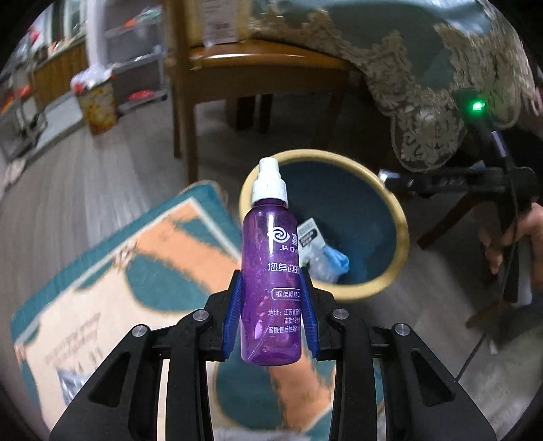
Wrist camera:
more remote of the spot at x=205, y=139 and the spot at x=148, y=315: spot at x=205, y=139
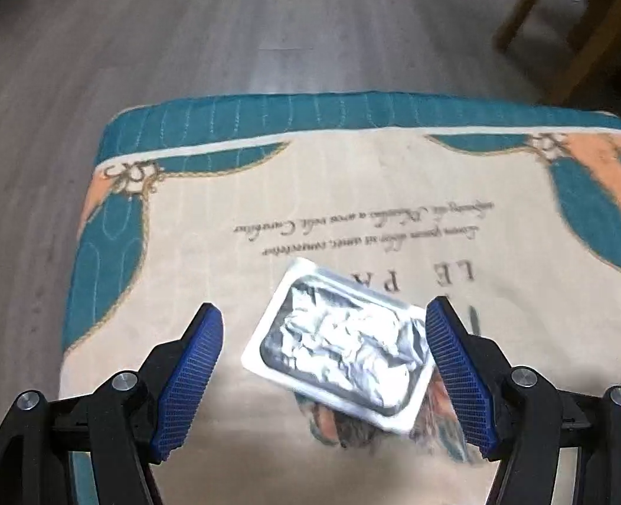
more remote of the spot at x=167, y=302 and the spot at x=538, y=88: spot at x=538, y=88
